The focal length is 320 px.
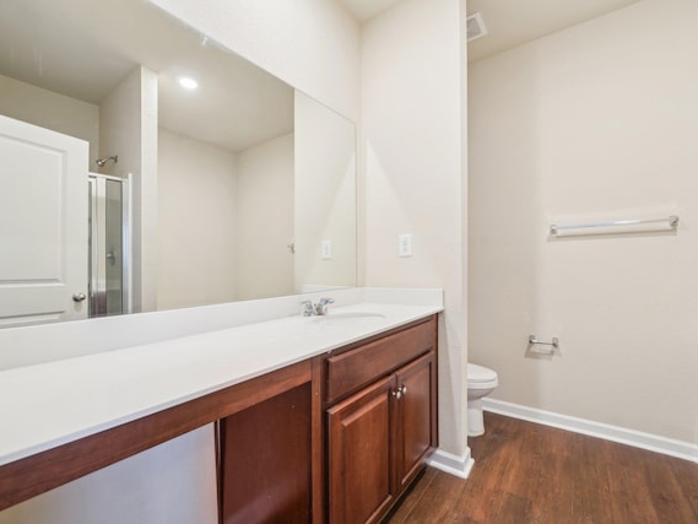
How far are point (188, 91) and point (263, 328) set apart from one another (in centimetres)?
92

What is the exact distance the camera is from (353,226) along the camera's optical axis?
1.93 m

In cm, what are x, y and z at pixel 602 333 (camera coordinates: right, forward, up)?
(154, 188, -43)

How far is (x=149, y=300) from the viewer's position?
3.38 feet

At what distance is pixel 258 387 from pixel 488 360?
6.58 feet

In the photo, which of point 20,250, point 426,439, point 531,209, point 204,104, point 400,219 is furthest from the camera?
point 531,209

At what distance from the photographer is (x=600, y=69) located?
1.88 m

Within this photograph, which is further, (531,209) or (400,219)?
(531,209)

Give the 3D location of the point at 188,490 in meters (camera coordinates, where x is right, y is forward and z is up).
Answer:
(-0.53, 1.05, -0.75)

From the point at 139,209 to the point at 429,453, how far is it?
5.38 ft

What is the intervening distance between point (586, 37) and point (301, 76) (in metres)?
1.81

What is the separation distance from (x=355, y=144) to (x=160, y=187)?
120 centimetres

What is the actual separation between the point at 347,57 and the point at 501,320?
199 centimetres

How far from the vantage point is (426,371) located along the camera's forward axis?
1482 mm

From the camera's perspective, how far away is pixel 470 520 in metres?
1.26

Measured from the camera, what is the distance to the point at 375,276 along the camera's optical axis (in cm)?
190

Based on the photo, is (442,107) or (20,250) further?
(442,107)

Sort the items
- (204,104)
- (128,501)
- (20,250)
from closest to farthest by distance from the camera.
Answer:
1. (20,250)
2. (128,501)
3. (204,104)

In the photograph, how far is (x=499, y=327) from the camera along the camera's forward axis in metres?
2.23

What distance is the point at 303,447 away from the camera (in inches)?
35.3

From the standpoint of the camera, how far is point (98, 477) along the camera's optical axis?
884 millimetres

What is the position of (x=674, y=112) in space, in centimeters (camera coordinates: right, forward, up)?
(178, 168, 82)

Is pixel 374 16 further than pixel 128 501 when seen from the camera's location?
Yes
